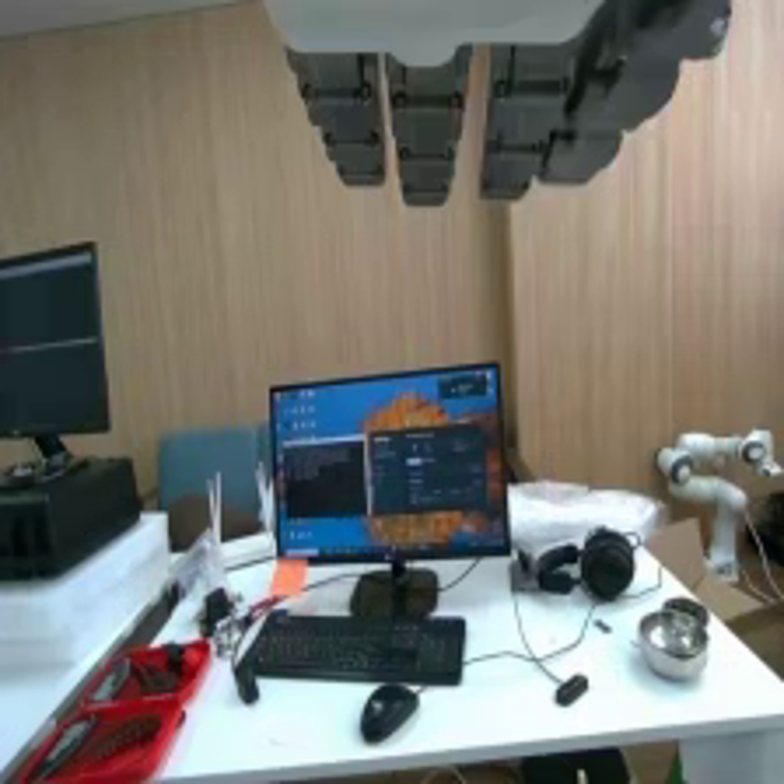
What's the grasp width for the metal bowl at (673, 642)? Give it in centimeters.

10.2 cm.

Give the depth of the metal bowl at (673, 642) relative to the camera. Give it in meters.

0.810 m.

